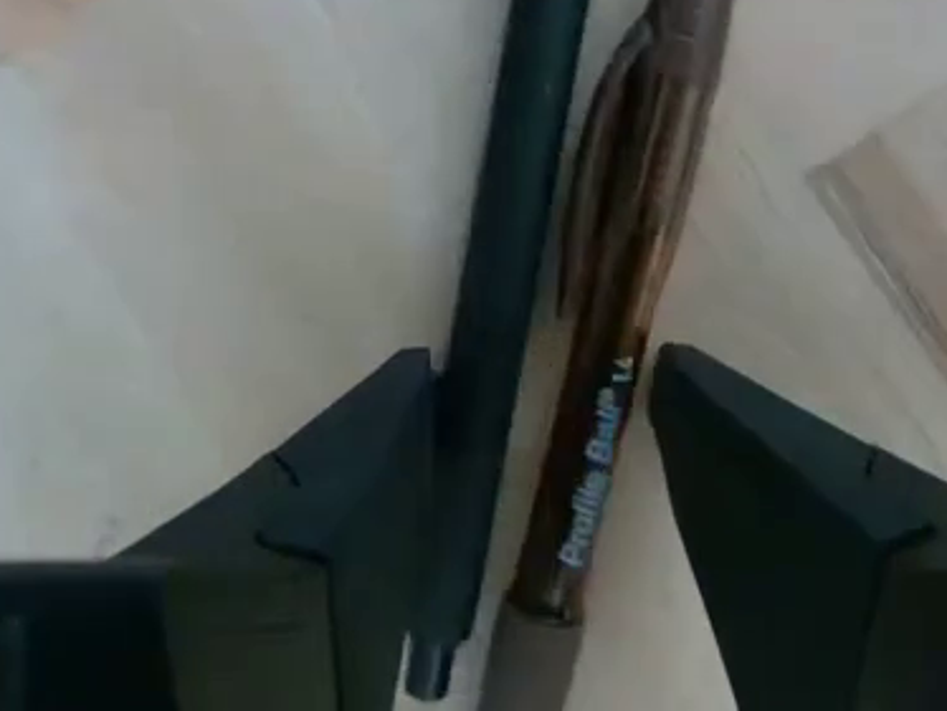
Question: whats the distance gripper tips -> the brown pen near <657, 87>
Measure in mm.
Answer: 42

